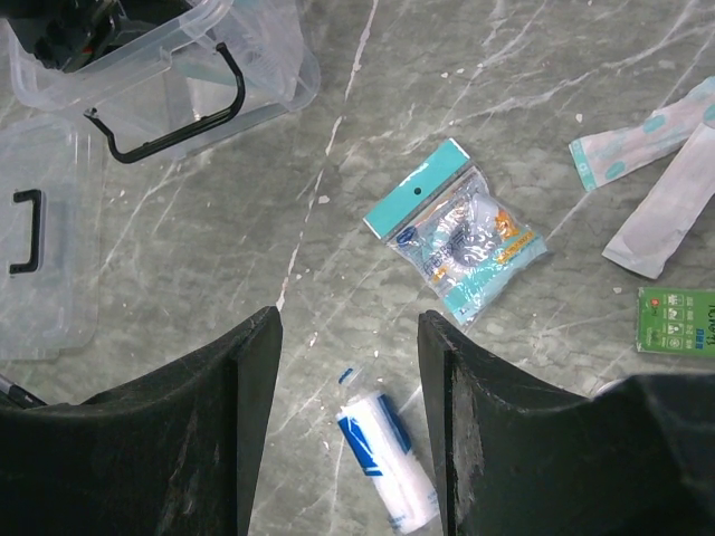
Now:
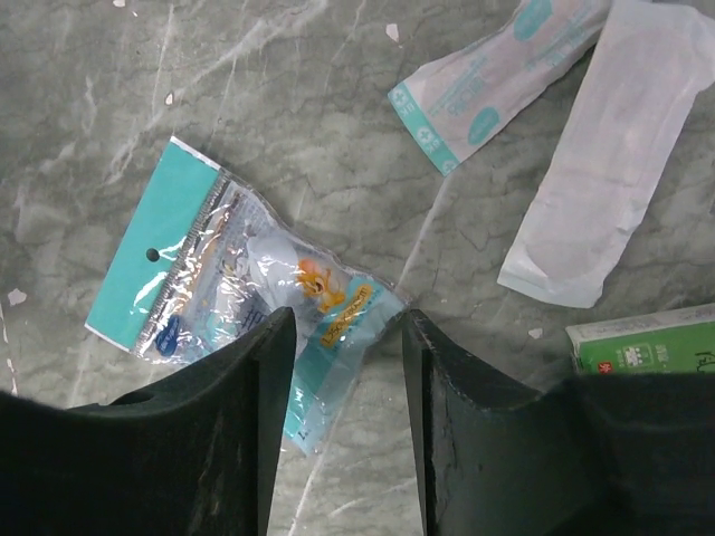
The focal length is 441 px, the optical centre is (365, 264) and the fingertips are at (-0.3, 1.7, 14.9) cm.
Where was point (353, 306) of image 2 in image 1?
[522, 240]
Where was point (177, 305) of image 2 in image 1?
[418, 220]
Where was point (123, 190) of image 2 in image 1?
[408, 159]
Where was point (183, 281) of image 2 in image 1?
[426, 209]
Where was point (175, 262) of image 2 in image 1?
[426, 198]
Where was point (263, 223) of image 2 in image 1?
[483, 190]
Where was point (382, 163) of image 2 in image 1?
[554, 178]
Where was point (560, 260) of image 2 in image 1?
[642, 244]
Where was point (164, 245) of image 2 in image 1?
[425, 188]
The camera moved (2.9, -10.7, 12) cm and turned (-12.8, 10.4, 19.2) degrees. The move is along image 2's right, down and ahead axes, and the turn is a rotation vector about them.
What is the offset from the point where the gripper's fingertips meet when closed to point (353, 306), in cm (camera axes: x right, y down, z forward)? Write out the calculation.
Same point in image 1: (522, 240)
Lens distortion: small
With the camera's turn undone = (522, 240) rotated by (12.8, -10.4, -19.2) degrees = (410, 105)
Shift in y = 105 - 306 = -201 px
Pixels from centre = 105 - 264 = -159 px
Depth = (focal length · move down - pixels from centre · move ahead) / shift = (441 · (-10.7) - (-159) · 12) / (-201) = (-4718.7 - (-1908)) / (-201) = -2810.7 / (-201) = 14.0 cm
Right of the camera = (x - centre x) · depth / focal length = (353 - 365) · 14.0 / 441 = -0.4 cm
Down from the camera = (y - centre y) · depth / focal length = (306 - 264) · 14.0 / 441 = 1.3 cm
Offset = (right, down, depth) - fingertips = (-0.4, 1.3, 14.0) - (-0.3, 1.7, 14.9) = (-0.1, -0.4, -0.9) cm
If I closed now, would that point be between the fingertips? yes
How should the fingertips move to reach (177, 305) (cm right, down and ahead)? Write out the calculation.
Same point in image 1: (418, 220)
Lens distortion: small
With the camera's turn undone = (418, 220) rotated by (12.8, -10.4, -19.2) degrees = (304, 116)
Shift in y = 116 - 305 = -189 px
Pixels from centre = 116 - 264 = -148 px
Depth = (focal length · move down - pixels from centre · move ahead) / shift = (441 · (-10.7) - (-148) · 12) / (-189) = (-4718.7 - (-1776)) / (-189) = -2942.7 / (-189) = 15.6 cm
Right of the camera = (x - centre x) · depth / focal length = (177 - 365) · 15.6 / 441 = -6.7 cm
Down from the camera = (y - centre y) · depth / focal length = (305 - 264) · 15.6 / 441 = 1.5 cm
Offset = (right, down, depth) - fingertips = (-6.7, 1.5, 15.6) - (-0.3, 1.7, 14.9) = (-6.4, -0.2, 0.7) cm
If I closed now, would that point be between the fingertips? no
